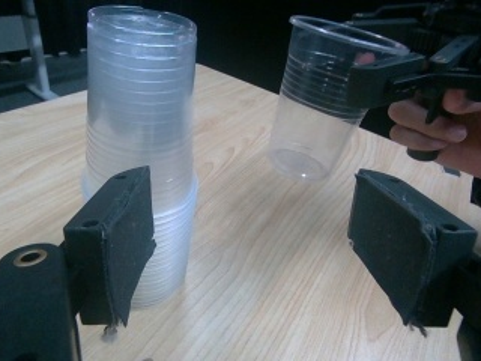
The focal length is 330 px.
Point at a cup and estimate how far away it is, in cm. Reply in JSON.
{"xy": [316, 124], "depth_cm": 20.4}
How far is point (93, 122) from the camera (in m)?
0.16
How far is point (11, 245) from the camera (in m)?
0.26
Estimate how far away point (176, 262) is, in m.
0.22
